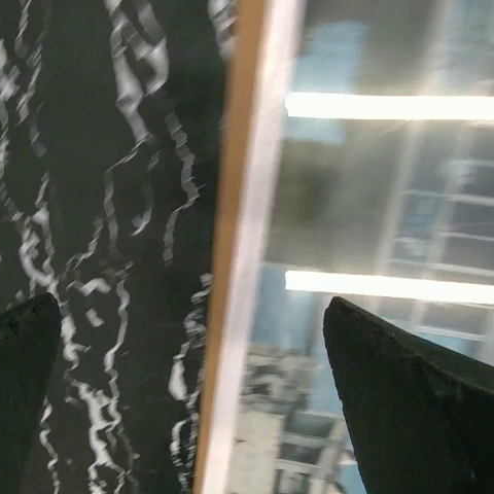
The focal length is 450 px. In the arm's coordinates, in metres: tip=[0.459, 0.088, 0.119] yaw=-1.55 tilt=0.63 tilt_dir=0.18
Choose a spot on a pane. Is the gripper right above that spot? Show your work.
Pane: pixel (477, 220)
Where the gripper would land: (214, 238)
Error right in the image: about 0.132 m
Error up in the image: about 0.013 m
Image right, in the arm's axes = (cos(yaw), sin(yaw)) = (cos(-1.55), sin(-1.55)) = (0.021, -1.000)
Image up, in the arm's axes = (-sin(yaw), cos(yaw)) = (1.000, 0.021)
Move = error right * image right + error up * image up = 0.132 * (0.021, -1.000) + 0.013 * (1.000, 0.021) = (0.016, -0.132) m
New position = tip + move = (0.459, 0.088) + (0.016, -0.132) = (0.475, -0.044) m
Distance to move = sqrt(0.016^2 + (-0.132)^2) = 0.133 m
Lined up (within 0.02 m)? 0.133 >= 0.02, so no
